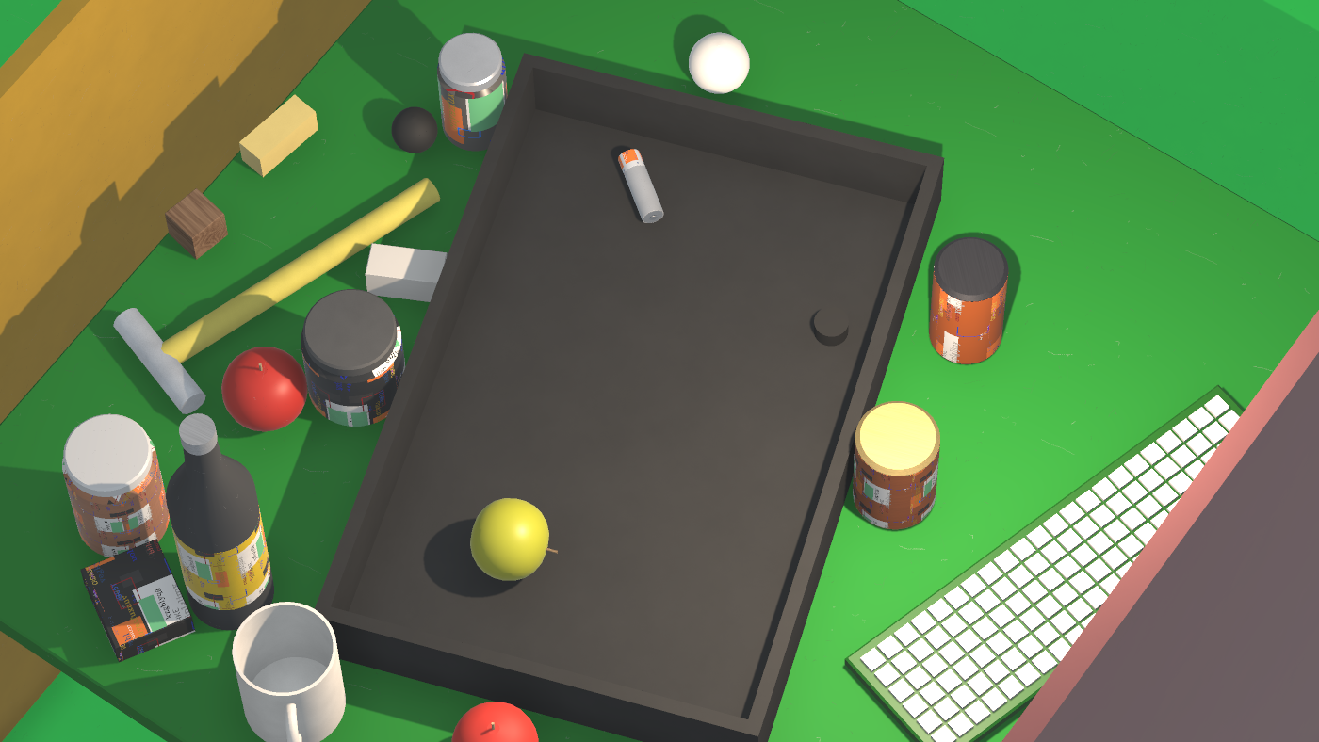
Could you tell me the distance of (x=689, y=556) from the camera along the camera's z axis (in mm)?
4128

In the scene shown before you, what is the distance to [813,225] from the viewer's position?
4.291 meters

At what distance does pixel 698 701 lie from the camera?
4.059m

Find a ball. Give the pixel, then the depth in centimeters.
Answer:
[414, 130], 430.4 centimeters

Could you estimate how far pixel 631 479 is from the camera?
13.668ft

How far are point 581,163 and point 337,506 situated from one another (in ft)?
1.357

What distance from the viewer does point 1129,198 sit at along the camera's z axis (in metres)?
4.305

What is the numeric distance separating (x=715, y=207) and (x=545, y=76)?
0.646ft

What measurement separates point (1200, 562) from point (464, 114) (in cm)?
91.1

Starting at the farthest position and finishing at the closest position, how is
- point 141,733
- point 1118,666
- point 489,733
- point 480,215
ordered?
1. point 141,733
2. point 480,215
3. point 489,733
4. point 1118,666

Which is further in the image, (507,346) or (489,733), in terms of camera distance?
(507,346)

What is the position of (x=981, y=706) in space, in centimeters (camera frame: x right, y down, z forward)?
(27.8, 29.0, 403.8)

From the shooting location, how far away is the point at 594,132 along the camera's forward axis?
4343 mm

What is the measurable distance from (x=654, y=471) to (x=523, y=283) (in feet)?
0.747

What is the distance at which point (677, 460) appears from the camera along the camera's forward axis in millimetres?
4175

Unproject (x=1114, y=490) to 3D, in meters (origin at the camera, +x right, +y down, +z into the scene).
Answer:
(0.402, 0.105, 4.139)

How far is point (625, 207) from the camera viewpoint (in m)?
4.303

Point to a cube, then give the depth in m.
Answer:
(196, 223), 4.260 m

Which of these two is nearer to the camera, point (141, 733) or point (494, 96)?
point (494, 96)
